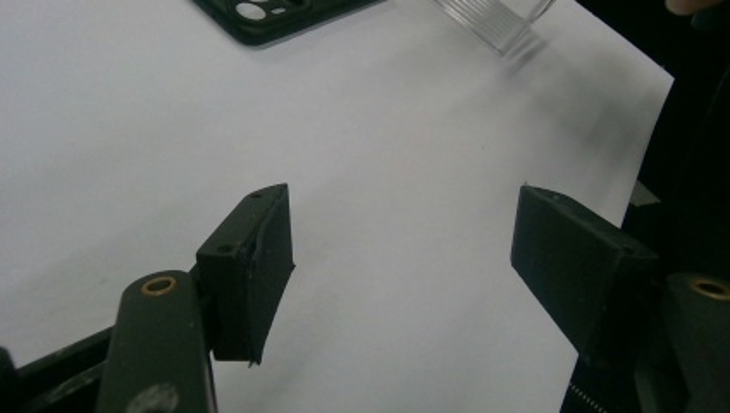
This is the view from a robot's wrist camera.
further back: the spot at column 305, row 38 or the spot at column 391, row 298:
spot at column 305, row 38
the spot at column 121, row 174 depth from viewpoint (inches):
7
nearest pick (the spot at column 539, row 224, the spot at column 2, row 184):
spot at column 539, row 224
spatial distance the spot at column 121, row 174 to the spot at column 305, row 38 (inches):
6
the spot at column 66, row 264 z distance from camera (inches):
6
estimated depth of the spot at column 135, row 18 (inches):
8
